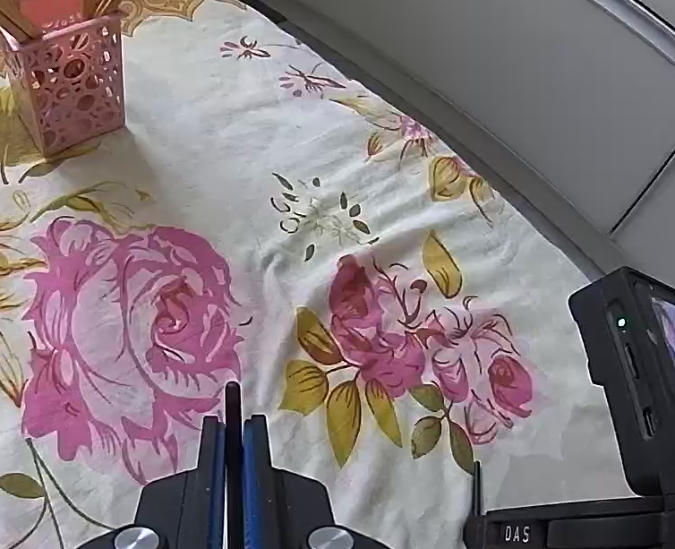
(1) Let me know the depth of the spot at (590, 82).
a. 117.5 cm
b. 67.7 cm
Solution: b
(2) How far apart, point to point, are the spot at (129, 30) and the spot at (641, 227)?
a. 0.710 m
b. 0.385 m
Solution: a
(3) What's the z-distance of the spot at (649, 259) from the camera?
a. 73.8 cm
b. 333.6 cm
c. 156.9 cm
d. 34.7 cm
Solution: a
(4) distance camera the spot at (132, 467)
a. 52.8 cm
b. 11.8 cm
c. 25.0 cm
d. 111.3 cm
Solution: c
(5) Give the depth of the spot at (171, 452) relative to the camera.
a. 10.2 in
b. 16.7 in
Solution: a
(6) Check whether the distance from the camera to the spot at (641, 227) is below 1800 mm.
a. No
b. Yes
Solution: b
